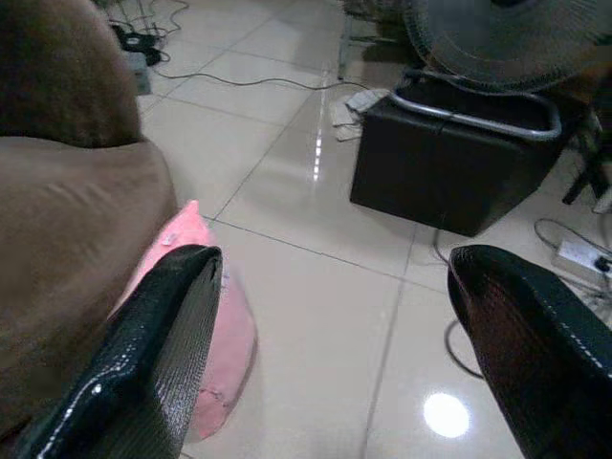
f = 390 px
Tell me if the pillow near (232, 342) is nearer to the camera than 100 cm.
Yep.
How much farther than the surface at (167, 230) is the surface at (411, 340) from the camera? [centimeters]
26.8
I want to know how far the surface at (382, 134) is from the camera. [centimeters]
99.5
